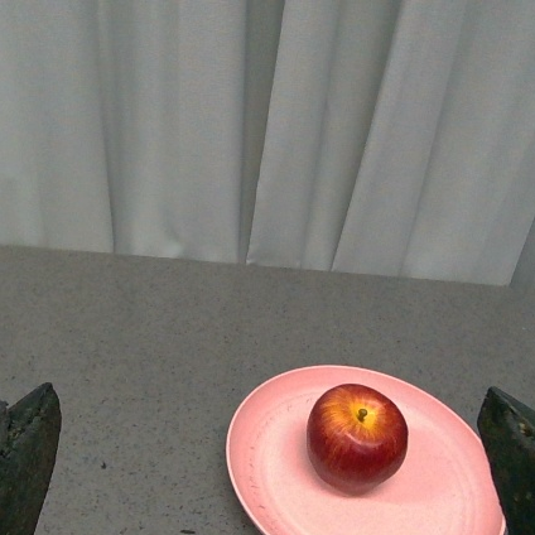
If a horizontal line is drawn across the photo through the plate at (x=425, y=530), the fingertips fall above it.
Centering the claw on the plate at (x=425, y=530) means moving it 0.150 meters to the right and 0.275 meters down.
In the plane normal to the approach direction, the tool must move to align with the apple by 0.094 meters to the right and 0.201 meters down.
